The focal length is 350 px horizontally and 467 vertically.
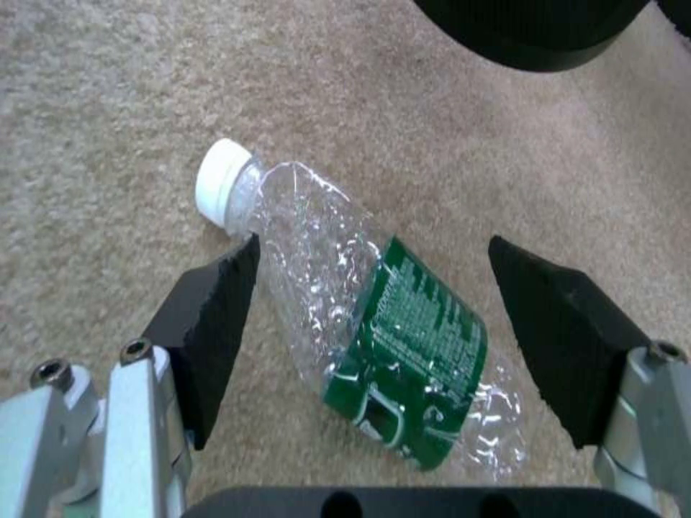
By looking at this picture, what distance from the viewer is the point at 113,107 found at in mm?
193

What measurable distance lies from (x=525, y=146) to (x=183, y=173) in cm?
28.8

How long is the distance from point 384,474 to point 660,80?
65.6cm

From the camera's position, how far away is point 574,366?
9.1cm

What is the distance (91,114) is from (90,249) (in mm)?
64

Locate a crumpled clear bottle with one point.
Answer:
[367, 323]

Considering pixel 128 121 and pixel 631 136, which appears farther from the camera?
pixel 631 136

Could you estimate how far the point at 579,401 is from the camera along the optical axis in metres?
0.089

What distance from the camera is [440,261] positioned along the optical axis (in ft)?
0.754

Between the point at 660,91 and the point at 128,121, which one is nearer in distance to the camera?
the point at 128,121

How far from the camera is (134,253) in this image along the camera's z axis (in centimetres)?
16.7

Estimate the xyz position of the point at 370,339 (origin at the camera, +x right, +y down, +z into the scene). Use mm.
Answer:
(9, 23, 134)

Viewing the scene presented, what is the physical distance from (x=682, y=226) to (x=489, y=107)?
0.252 metres

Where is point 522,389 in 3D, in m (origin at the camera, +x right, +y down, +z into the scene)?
(0.108, 0.061, 0.212)

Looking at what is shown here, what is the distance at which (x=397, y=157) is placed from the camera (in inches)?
9.83

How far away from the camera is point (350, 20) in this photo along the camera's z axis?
29.6 centimetres

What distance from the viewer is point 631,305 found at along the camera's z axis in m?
0.286

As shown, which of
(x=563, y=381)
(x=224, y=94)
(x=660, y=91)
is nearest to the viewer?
(x=563, y=381)
